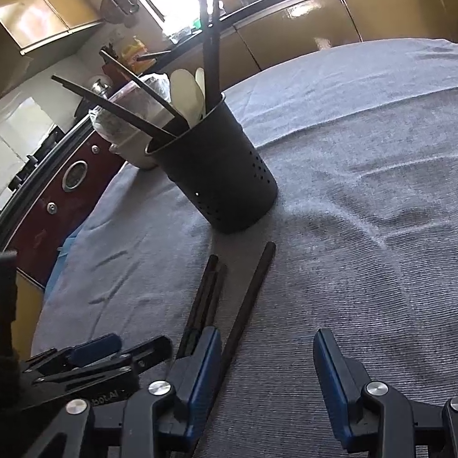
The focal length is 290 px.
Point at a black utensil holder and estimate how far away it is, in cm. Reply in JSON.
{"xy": [213, 162], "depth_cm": 20.2}
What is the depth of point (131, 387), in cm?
14.1
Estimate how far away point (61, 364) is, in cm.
18.6
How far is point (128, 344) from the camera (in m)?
0.241
